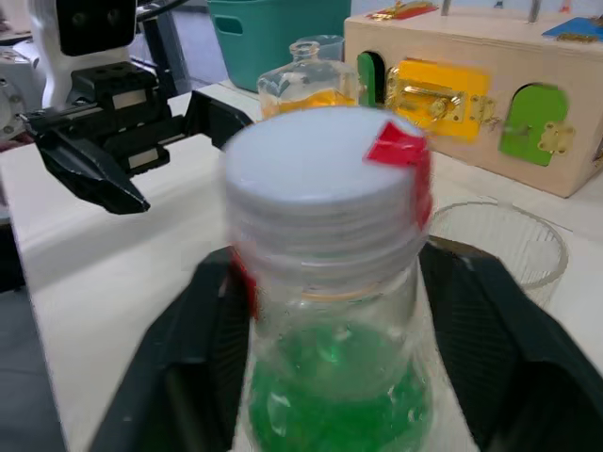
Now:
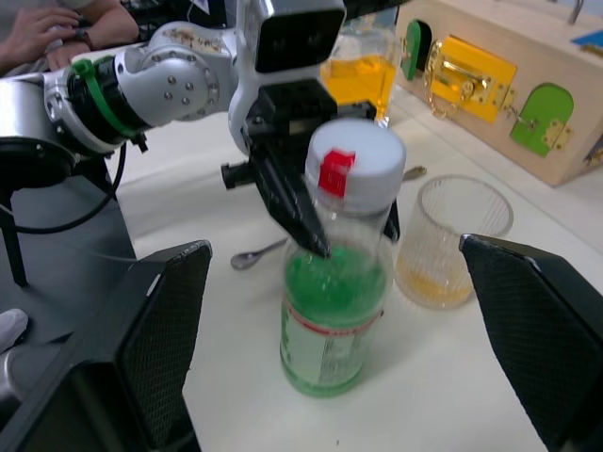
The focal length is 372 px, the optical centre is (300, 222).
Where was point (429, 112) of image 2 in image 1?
hidden
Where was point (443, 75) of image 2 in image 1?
[407, 102]
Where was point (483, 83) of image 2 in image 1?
[455, 99]
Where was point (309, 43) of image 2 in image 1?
moved
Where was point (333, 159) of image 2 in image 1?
moved
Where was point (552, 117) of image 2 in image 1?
[545, 119]
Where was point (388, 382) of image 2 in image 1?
out of view
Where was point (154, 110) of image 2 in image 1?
moved
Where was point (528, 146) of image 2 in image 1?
[524, 157]
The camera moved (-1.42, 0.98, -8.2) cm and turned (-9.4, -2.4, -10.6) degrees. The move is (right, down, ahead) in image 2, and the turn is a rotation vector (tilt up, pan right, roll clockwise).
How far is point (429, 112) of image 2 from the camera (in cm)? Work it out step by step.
Same point in image 1: hidden, so can't triangulate
Estimated depth ≈ 51.6 cm
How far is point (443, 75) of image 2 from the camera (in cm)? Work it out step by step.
Same point in image 1: (407, 102)
Lens distortion: small
With the camera's turn undone = (407, 102) rotated by (9.4, 2.4, 10.6) degrees = (460, 54)
Shift in y = 54 - 75 = -21 px
Pixels from centre = 54 - 222 = -168 px
Depth = (focal length × move down - pixels from centre × move ahead) / shift = (372 × 0.98 - (-168) × (-8.2)) / (-21) = (364.56 - 1377.6) / (-21) = -1013.04 / (-21) = 48.2 cm
